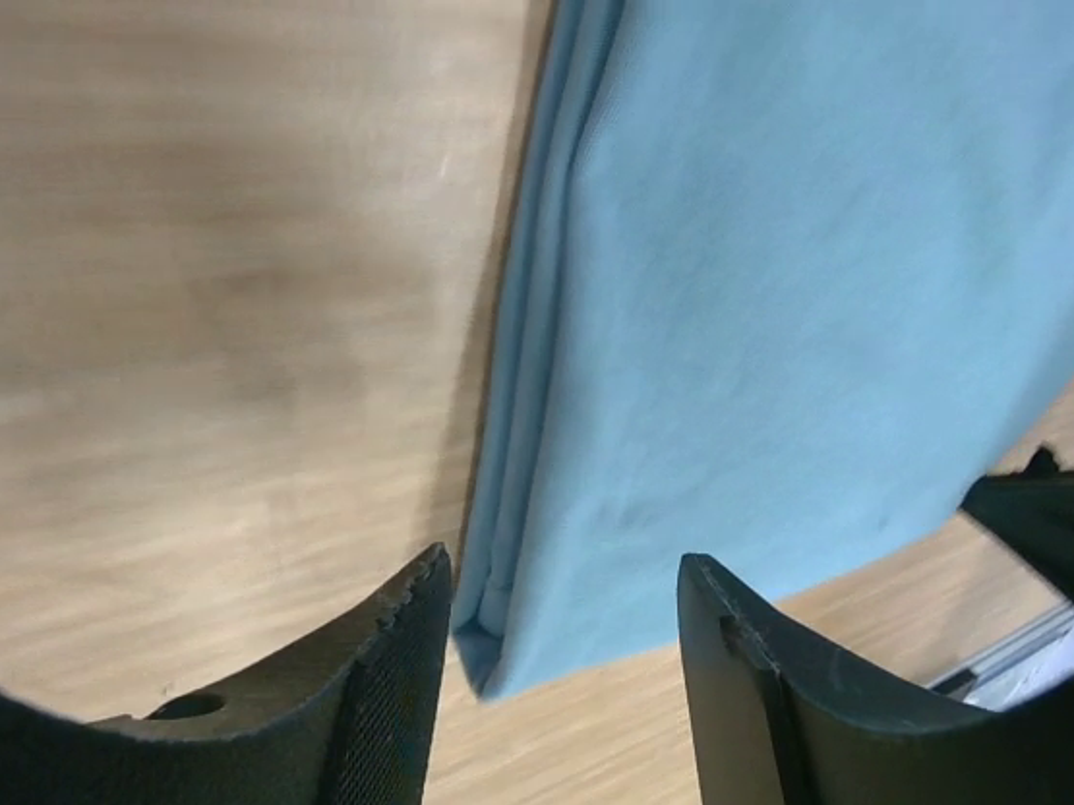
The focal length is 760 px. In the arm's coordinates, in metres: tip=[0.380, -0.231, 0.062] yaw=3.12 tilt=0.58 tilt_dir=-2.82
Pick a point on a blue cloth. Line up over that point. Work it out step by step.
Blue cloth: pixel (827, 240)
Spot straight below the gripper: (457, 428)
Gap right in the image ≈ 0.098 m
Gap up in the image ≈ 0.031 m
Image right, in the arm's axes = (cos(yaw), sin(yaw)) = (cos(3.12), sin(3.12)) = (-1.000, 0.022)
Image up, in the arm's axes = (-sin(yaw), cos(yaw)) = (-0.022, -1.000)
Move = gap right * image right + gap up * image up = 0.098 * (-1.000, 0.022) + 0.031 * (-0.022, -1.000) = (-0.099, -0.029) m
Goal = tip + move = (0.380, -0.231) + (-0.099, -0.029) = (0.281, -0.260) m
Distance to move = sqrt((-0.099)^2 + (-0.029)^2) = 0.103 m
Lined up before the move (within 0.02 m)? 0.103 >= 0.02, so no
